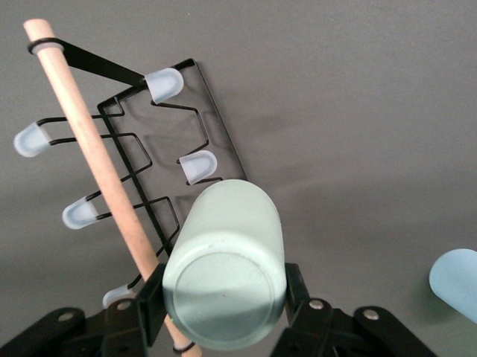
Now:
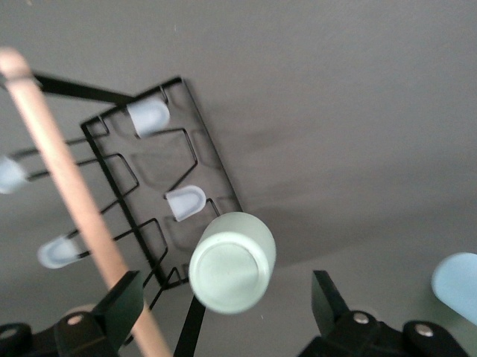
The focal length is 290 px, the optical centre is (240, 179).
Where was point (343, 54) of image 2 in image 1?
[347, 48]
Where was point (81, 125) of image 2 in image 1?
[97, 105]
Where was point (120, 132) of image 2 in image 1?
[134, 114]
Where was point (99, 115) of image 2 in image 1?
[115, 96]
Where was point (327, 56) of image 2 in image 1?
[332, 50]
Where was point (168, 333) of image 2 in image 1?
hidden
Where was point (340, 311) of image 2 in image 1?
on the gripper
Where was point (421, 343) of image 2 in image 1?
on the gripper
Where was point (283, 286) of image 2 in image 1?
hidden
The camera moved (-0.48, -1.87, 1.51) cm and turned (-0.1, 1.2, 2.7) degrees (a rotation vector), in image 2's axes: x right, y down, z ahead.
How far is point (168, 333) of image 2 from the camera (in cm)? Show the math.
Match in image 1: hidden, so can't triangulate
Depth ≈ 37.5 cm
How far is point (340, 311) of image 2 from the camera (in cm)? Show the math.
Match in image 1: it moves with the camera, so can't triangulate
Depth ≈ 11.3 cm
